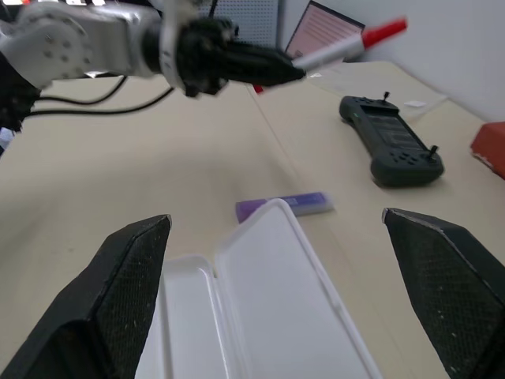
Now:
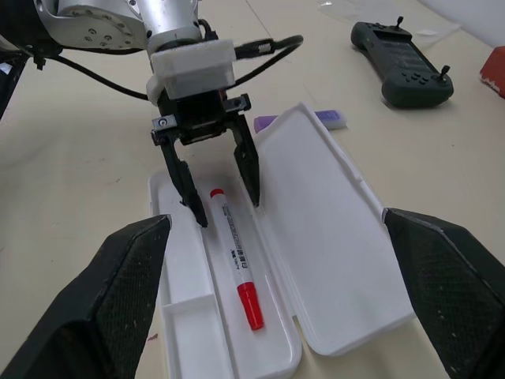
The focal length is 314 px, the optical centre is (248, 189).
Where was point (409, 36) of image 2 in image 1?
[397, 110]
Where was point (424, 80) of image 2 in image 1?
[412, 160]
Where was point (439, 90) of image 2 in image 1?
[429, 170]
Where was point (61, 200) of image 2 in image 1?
[18, 300]
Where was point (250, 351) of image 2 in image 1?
out of view
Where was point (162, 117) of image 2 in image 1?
moved
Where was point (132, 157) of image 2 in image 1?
hidden
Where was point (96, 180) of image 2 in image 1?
[61, 275]
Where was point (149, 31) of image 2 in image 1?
moved
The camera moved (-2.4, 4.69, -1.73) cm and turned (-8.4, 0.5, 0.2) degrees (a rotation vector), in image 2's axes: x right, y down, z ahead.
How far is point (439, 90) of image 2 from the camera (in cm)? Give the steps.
In image 1: (429, 170)
Lens distortion: small
Corrected for the turn = (429, 170) rotated by (8.4, -0.5, -0.2) degrees = (429, 123)
Parallax in y = 123 - 90 = 33 px
Pixels from centre = 123 - 189 = -66 px
Depth = (focal length * move down - pixels from centre * move ahead) / parallax = (314 * 4.69 - (-66) * (-1.73)) / 33 = (1472.66 - 114.18) / 33 = 1358.48 / 33 = 41.2 cm
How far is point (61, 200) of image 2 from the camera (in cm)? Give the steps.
In image 1: (18, 300)
Lens distortion: small
Corrected for the turn = (18, 300) rotated by (8.4, -0.5, -0.2) degrees = (23, 252)
Parallax in y = 252 - 200 = 52 px
Pixels from centre = 252 - 189 = 63 px
Depth = (focal length * move down - pixels from centre * move ahead) / parallax = (314 * 4.69 - 63 * (-1.73)) / 52 = (1472.66 - (-108.99)) / 52 = 1581.65 / 52 = 30.4 cm
